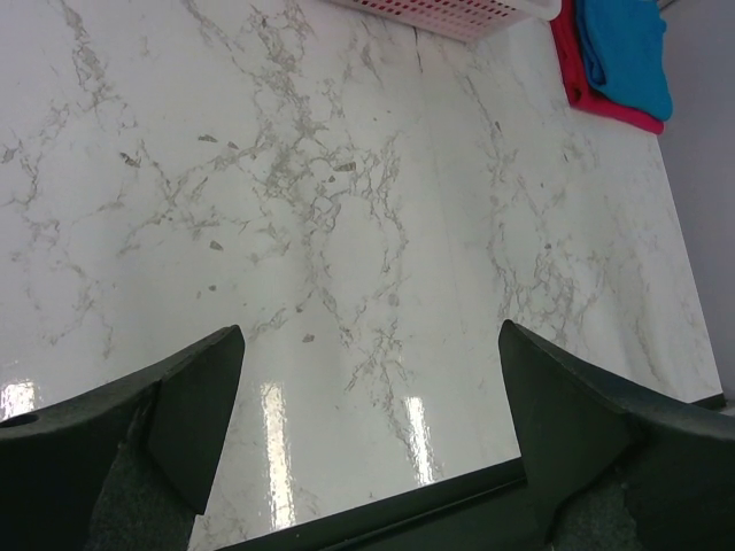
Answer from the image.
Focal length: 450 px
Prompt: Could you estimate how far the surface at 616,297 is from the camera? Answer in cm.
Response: 60.8 cm

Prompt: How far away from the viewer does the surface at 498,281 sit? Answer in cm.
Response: 49.9 cm

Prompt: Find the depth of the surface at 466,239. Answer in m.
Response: 0.490 m

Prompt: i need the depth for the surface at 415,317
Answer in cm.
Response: 43.2 cm

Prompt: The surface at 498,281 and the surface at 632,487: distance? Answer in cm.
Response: 43.9 cm

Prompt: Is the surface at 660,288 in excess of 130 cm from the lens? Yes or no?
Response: No

